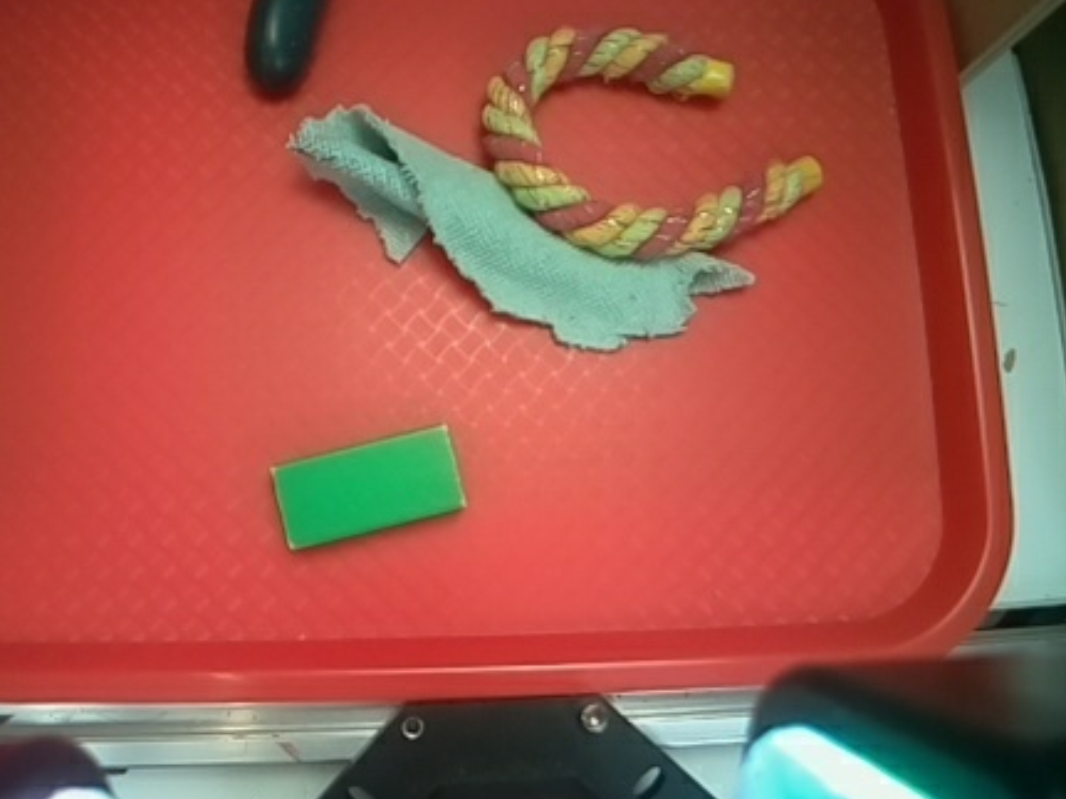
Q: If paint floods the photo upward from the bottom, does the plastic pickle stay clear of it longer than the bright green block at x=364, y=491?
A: Yes.
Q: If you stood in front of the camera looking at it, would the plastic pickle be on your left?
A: No.
